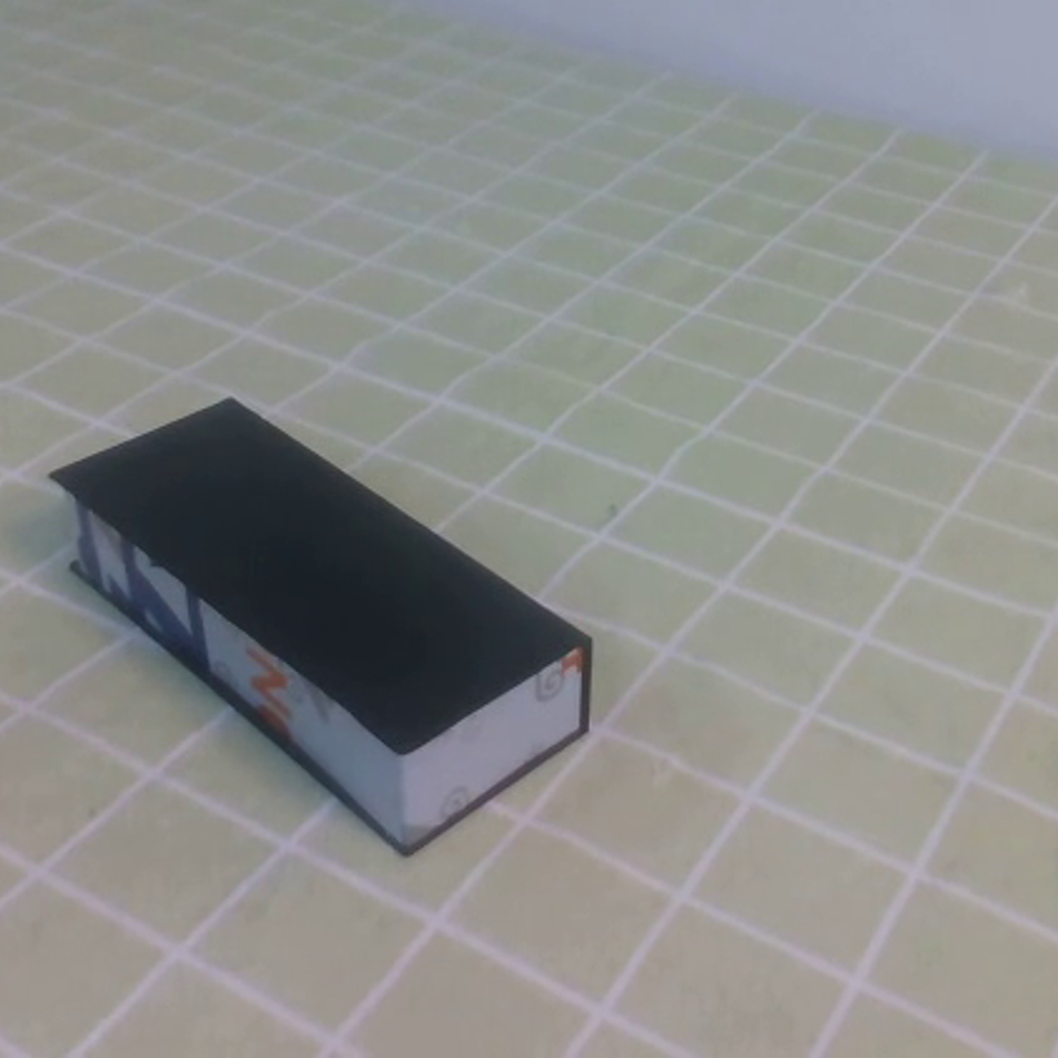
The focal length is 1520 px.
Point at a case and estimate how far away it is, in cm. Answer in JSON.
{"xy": [292, 570], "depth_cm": 45.0}
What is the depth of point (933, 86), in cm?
82.2
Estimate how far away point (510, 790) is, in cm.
43.2
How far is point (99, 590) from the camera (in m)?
0.502
